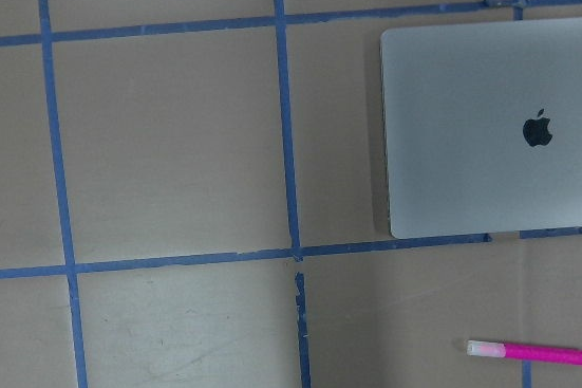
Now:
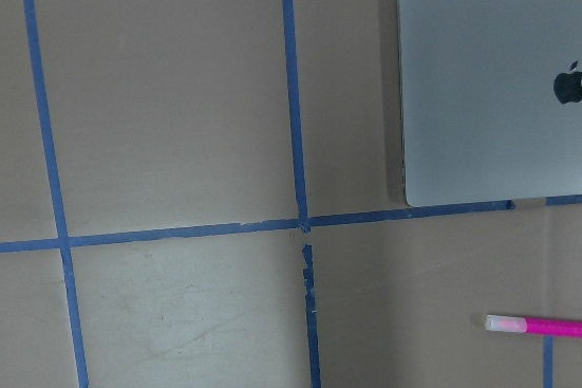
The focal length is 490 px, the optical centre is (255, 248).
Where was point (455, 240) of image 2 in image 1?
[437, 270]
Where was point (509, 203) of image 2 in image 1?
[486, 236]
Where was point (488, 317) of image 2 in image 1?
[469, 343]
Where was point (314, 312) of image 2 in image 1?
[305, 337]
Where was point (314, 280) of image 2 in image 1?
[305, 306]
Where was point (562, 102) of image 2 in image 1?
[531, 144]
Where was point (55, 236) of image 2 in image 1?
[63, 263]
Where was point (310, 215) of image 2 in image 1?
[302, 245]
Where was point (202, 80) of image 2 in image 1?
[203, 121]
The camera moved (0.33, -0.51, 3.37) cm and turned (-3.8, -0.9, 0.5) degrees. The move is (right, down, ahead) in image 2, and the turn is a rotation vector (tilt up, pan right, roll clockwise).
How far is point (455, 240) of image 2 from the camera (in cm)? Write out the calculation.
Match in image 1: (437, 270)
Lens distortion: small
Corrected for the turn = (437, 270) rotated by (3.8, 0.9, -0.5) degrees = (446, 236)
Disparity in x = 446 - 455 = -9 px, too small to triangulate
Estimated depth ≈ 48.7 cm
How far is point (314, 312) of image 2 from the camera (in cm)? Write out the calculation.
Match in image 1: (305, 337)
Lens distortion: small
Corrected for the turn = (305, 337) rotated by (3.8, 0.9, -0.5) degrees = (313, 303)
Disparity in y = 303 - 312 = -9 px, too small to triangulate
Estimated depth ≈ 50.0 cm
